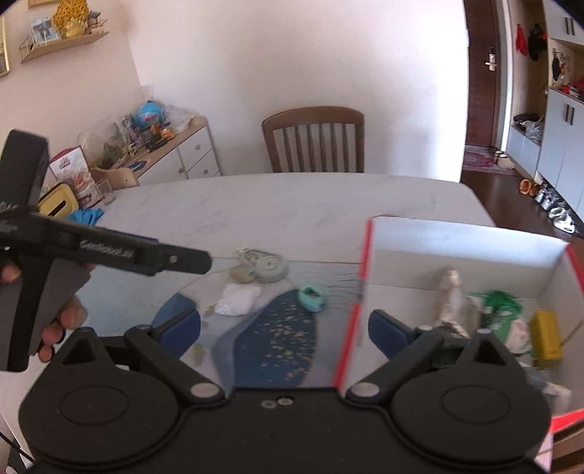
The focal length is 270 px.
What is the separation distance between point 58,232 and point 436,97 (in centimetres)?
132.4

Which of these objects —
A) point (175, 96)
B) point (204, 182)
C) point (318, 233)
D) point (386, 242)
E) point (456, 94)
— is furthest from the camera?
point (175, 96)

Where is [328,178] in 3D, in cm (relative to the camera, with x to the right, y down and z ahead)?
(9.4, -16.0, 59.5)

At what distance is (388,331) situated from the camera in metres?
0.11

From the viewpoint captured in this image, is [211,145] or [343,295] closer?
[343,295]

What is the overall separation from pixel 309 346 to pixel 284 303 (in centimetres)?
7.5

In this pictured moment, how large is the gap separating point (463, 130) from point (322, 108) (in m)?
0.69

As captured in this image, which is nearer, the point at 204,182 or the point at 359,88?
the point at 204,182

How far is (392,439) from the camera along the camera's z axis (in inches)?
1.59

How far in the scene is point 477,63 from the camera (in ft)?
5.59

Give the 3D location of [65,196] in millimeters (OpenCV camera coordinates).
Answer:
(-728, -174, 662)

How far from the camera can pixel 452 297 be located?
0.26 m

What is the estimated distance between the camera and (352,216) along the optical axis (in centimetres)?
47.8

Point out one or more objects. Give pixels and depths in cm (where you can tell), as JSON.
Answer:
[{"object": "tape dispenser", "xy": [265, 266], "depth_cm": 39.8}, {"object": "silver pouch", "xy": [454, 303], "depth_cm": 25.2}, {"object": "green packet", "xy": [498, 303], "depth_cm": 26.3}, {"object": "white packet", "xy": [237, 299], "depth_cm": 35.2}, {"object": "yellow block", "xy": [545, 337]}, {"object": "teal gadget", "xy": [311, 299], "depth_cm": 33.2}]

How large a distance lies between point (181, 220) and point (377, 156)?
1001 mm

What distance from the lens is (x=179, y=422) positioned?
44 mm

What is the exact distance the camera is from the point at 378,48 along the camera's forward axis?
85.6 cm

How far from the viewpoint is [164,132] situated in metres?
1.07
